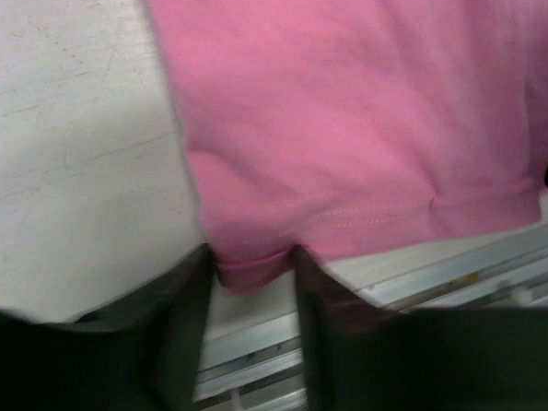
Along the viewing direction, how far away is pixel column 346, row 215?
5.7 inches
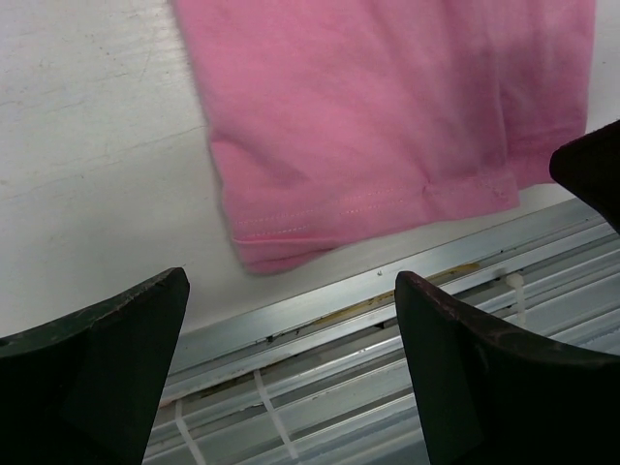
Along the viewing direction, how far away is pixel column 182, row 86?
6.1 inches
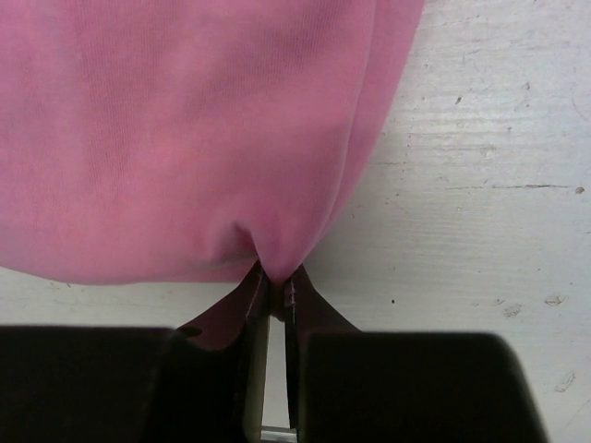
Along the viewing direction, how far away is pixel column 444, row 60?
4.2 inches
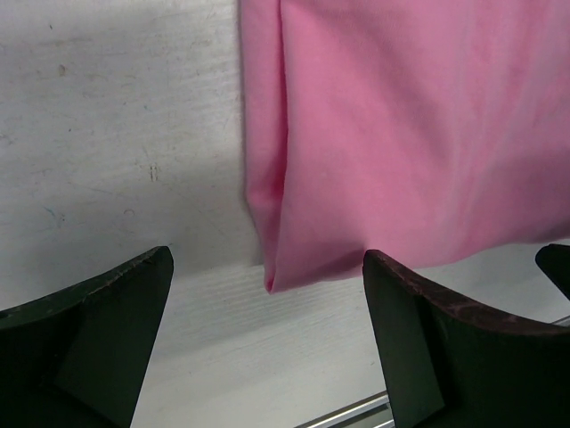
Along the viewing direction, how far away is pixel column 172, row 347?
7.1 inches
